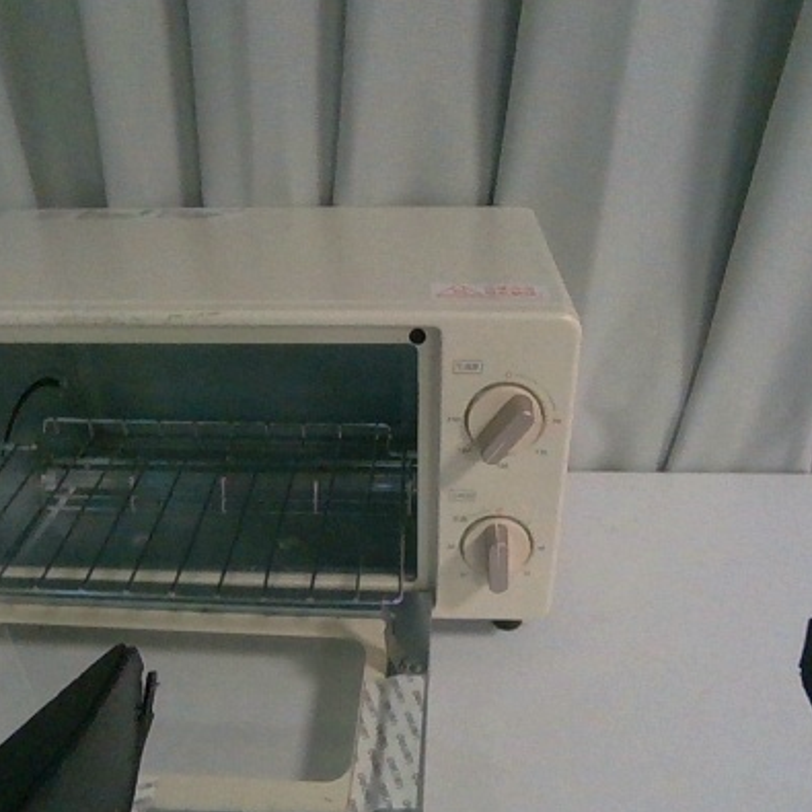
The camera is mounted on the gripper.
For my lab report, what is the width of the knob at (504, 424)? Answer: 3.5 centimetres
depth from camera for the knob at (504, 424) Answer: 37.2 centimetres
